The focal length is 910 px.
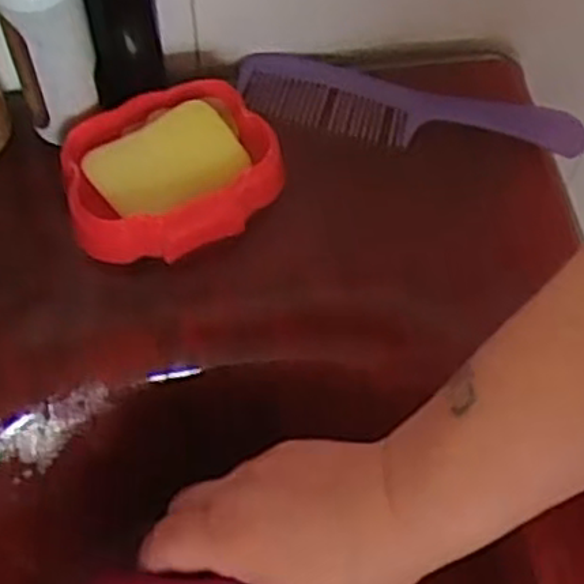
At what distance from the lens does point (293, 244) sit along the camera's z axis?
20.56 inches

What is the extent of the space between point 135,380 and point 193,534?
0.106 m

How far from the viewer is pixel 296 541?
1.281 ft

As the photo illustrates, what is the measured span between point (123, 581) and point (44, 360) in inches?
4.80

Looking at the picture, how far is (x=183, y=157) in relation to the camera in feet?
1.637

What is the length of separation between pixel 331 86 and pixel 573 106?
195 mm

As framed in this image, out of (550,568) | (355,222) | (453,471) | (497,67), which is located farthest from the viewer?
(497,67)

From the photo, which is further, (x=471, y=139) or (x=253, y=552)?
(x=471, y=139)

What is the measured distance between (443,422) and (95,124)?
245 mm

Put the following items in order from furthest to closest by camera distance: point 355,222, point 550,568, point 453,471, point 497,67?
point 497,67
point 355,222
point 550,568
point 453,471

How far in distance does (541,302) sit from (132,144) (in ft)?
0.775

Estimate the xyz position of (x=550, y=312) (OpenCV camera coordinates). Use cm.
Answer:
(10.4, 0.8, 37.0)

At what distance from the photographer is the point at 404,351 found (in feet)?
1.677

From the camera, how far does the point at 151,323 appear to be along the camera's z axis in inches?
19.48

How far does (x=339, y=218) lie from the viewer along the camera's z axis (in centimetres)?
52.6

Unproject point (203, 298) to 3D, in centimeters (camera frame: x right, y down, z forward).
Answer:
(-4.9, 0.4, 50.4)

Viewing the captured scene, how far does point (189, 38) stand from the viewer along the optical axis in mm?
537

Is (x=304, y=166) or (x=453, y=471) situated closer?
(x=453, y=471)

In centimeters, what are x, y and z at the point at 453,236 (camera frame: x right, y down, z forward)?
(9.3, -3.2, 52.3)

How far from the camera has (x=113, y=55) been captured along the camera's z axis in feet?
1.655

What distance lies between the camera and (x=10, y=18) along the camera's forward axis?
438 mm

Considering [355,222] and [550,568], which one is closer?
[550,568]

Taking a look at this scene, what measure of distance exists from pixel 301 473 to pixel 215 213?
0.150 meters
